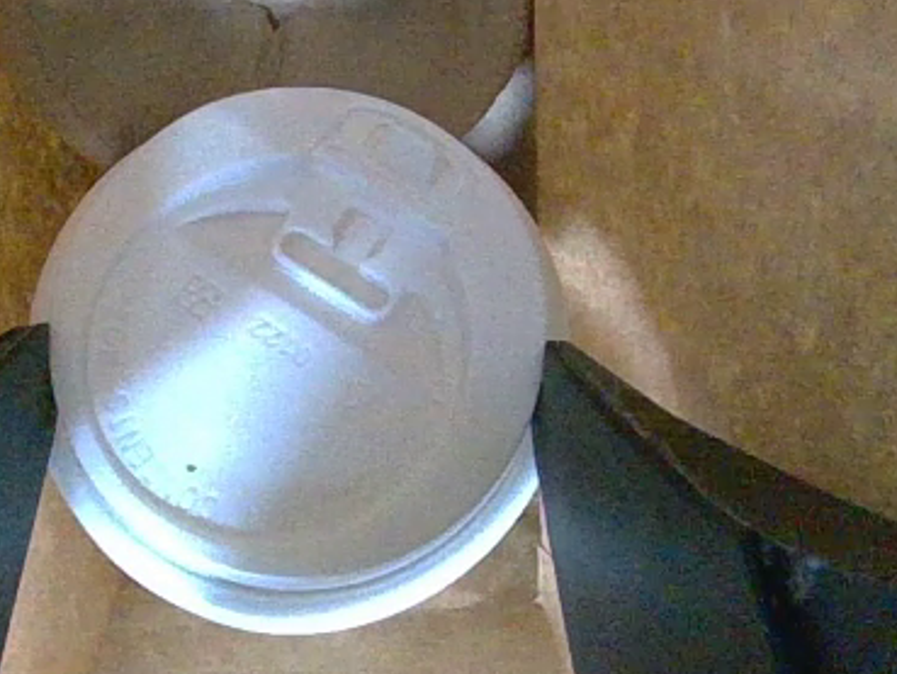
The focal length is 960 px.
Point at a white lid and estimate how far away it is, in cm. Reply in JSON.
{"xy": [297, 305], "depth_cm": 12.9}
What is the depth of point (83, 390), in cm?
13.1
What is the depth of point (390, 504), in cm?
12.9
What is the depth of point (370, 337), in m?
0.13
